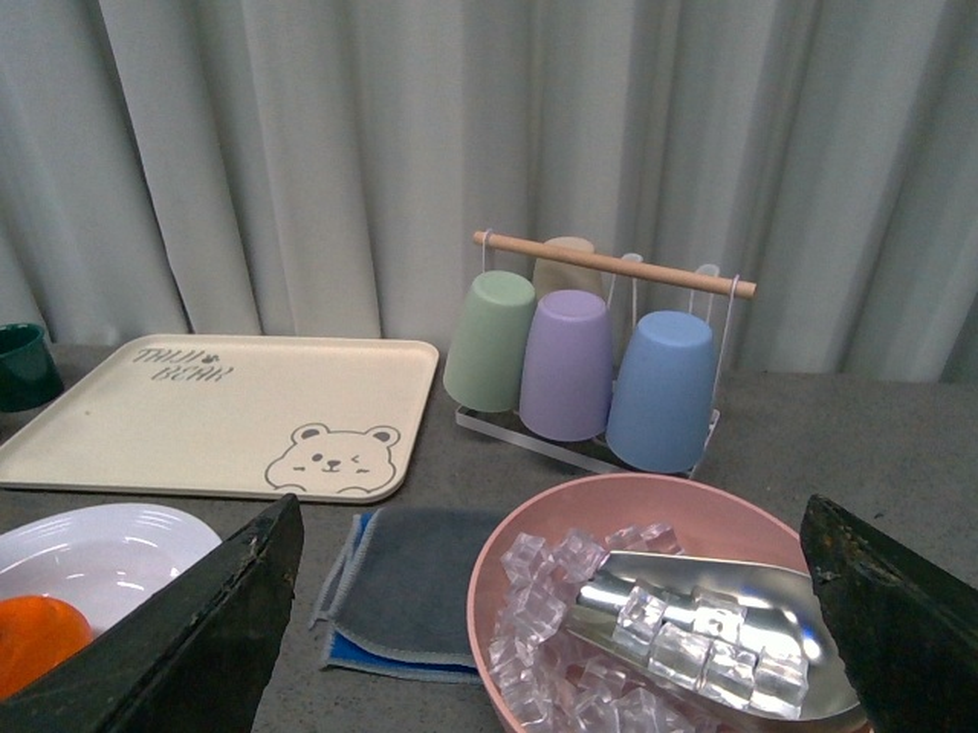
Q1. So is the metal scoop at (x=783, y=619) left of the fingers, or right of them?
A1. Right.

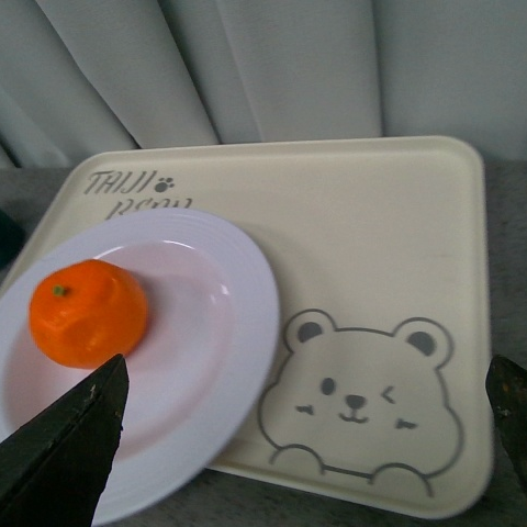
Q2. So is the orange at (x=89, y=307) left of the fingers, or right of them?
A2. Left.

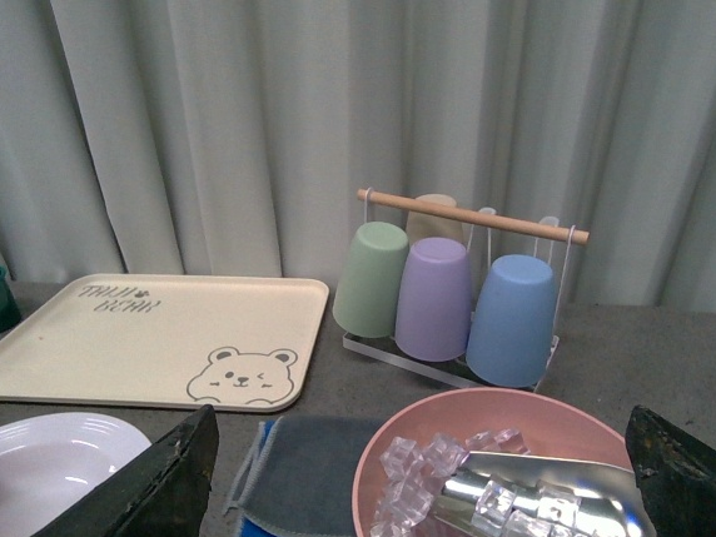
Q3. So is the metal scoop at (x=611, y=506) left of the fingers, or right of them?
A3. Right.

